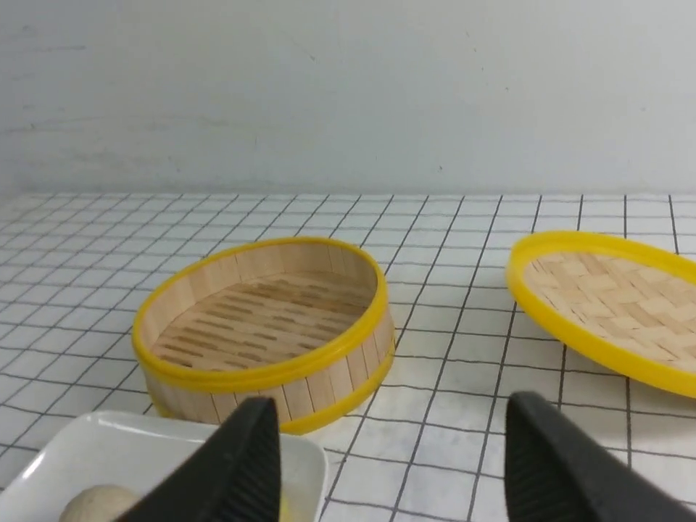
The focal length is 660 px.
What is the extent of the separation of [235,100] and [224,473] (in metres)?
0.888

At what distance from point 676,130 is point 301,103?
46.6 centimetres

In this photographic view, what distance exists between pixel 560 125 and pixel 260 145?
0.414 meters

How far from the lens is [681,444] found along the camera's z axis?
445 mm

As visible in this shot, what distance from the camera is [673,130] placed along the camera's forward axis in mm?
748

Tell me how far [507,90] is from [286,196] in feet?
1.139

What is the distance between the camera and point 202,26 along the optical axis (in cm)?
88.4

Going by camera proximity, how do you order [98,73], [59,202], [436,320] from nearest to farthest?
[436,320] < [98,73] < [59,202]

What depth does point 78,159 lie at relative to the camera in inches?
42.75

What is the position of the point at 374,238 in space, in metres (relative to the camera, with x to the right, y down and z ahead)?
(0.032, -0.028, 0.802)

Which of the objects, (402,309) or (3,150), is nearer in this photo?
(402,309)

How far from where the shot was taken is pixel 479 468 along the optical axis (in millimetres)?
455

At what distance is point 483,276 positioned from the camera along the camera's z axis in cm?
68.3

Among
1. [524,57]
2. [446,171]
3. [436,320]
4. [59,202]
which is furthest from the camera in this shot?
[59,202]

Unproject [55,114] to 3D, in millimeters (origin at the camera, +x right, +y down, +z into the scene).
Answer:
(-460, -231, 1055)

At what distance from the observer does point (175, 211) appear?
98.4 cm

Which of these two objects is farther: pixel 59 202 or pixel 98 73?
pixel 59 202

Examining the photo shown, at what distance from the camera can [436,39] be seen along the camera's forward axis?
788mm

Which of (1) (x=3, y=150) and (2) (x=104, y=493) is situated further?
(1) (x=3, y=150)

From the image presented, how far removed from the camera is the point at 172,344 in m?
0.594

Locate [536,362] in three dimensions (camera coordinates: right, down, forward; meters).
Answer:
(0.158, 0.085, 0.548)

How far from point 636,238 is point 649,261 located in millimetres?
104

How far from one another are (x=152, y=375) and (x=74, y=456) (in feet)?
0.275
